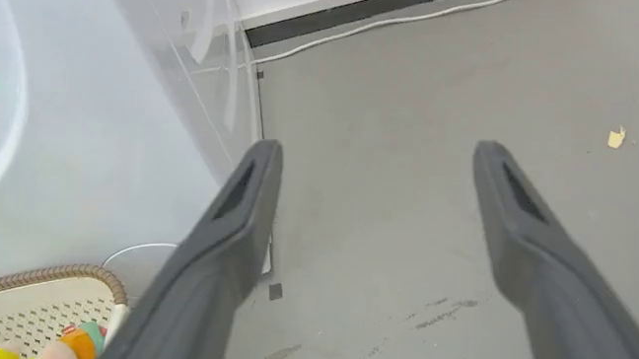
In the real scene, the point at [570, 109] and the point at [602, 23] are separated by twenty-four centimetres, point to point.
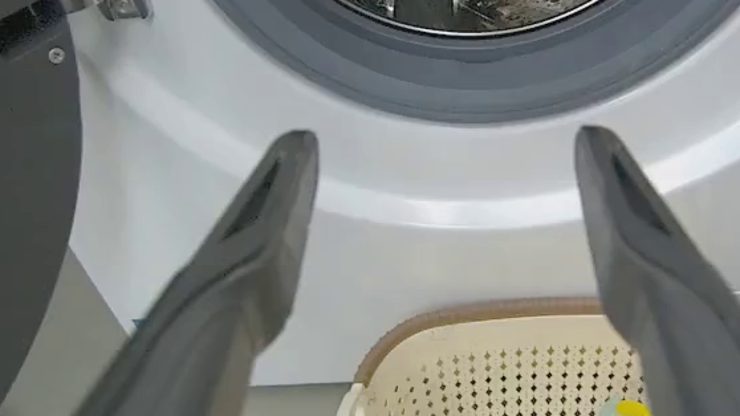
In the real scene, the point at [161, 21] and the point at [238, 41] are separated by four centimetres, point to point.
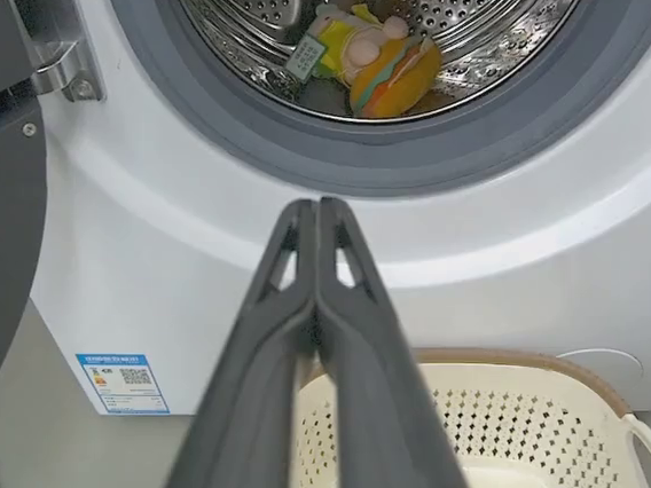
In the real scene, the point at [4, 419] and the point at [128, 473] are separated by eighteen centimetres, point to point.
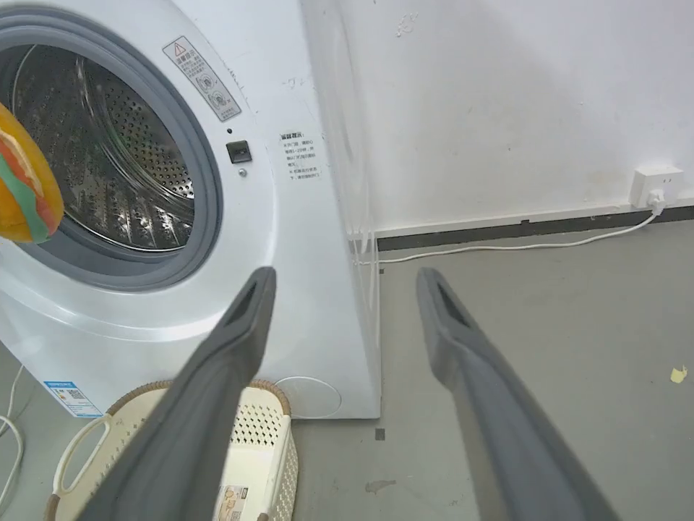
In the real scene, the point at [307, 480] and the point at [231, 71] are separated by fifty-seven centimetres, point to point.
